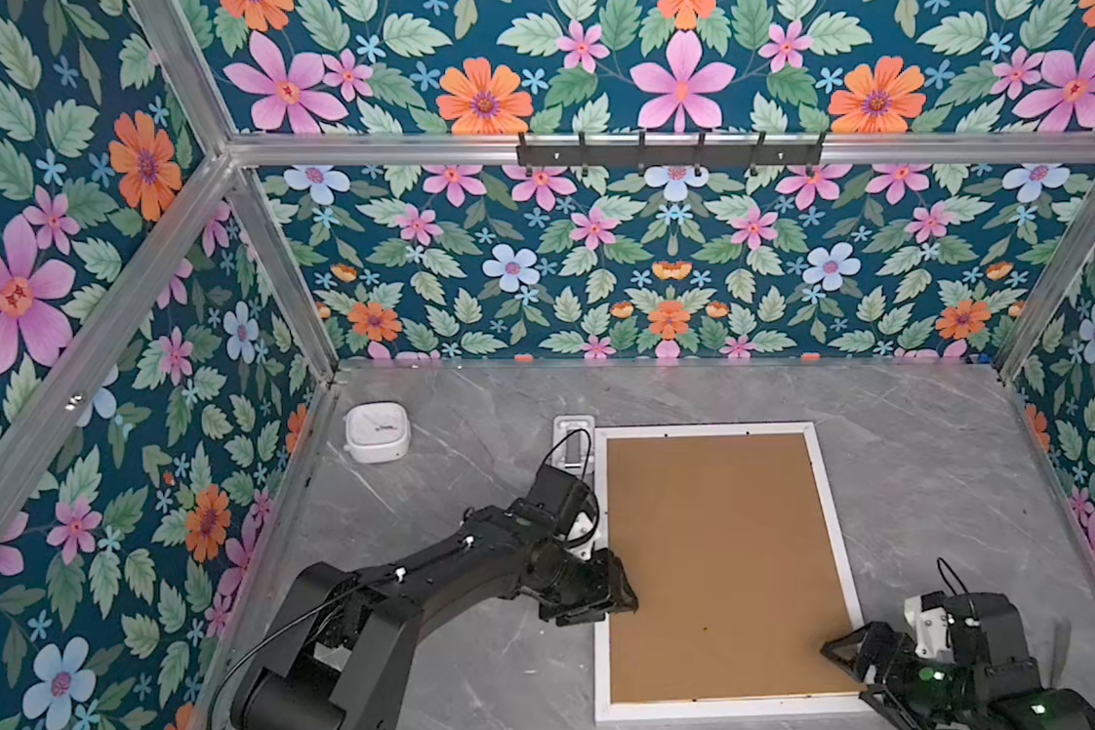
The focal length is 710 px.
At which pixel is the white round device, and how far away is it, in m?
(374, 431), 1.089 m
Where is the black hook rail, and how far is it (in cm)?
(761, 156), 93.5 cm
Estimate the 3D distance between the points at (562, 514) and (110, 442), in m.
0.497
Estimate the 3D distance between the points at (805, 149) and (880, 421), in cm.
44.4
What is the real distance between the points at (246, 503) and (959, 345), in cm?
117.4
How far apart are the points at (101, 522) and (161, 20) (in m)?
0.566
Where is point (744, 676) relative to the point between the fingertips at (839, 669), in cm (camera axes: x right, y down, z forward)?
-10.8, 1.6, 2.2
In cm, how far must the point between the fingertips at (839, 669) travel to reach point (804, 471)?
31.6
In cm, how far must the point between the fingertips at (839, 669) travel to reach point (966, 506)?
37.0
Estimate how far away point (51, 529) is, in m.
0.700
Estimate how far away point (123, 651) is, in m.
0.797
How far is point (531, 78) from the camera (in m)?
0.888
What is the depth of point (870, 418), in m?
1.150
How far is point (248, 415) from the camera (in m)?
1.045
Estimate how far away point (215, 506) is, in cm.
96.2
